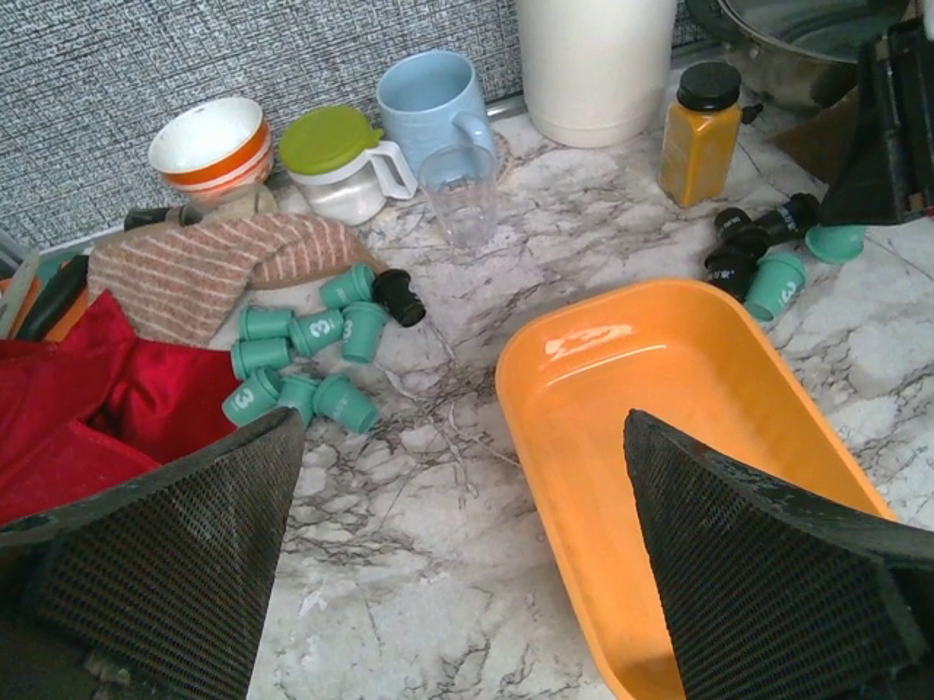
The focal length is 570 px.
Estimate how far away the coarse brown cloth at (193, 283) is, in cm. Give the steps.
Real size ≈ 27.0 cm
Edges: (90, 294), (383, 265)
Apparent size = √((383 − 90)² + (294 − 265)²) = 294 px
Distance from the camera = focal length × real size / apparent size = 570 × 27.0 / 294 = 52.3 cm
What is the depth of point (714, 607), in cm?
9.5
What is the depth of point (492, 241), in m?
0.508
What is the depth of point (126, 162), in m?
0.603
